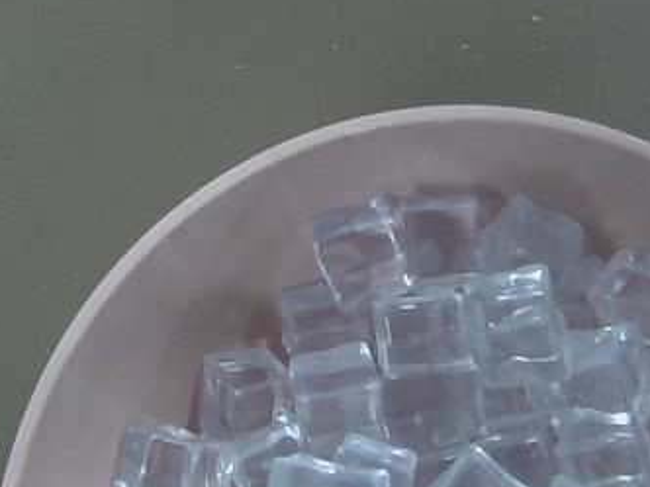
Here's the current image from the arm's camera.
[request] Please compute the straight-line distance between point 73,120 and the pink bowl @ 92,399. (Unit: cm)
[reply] Roughly 12.0cm.
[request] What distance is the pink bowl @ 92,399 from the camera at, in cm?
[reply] The pink bowl @ 92,399 sits about 21.3cm away.
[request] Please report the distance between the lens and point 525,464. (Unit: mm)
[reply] It's 230mm away.
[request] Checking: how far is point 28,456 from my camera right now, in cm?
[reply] Somewhere near 19.2cm.
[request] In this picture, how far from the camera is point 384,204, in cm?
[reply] 23.8cm or so.
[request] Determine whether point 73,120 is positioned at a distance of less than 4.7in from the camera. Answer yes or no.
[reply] no
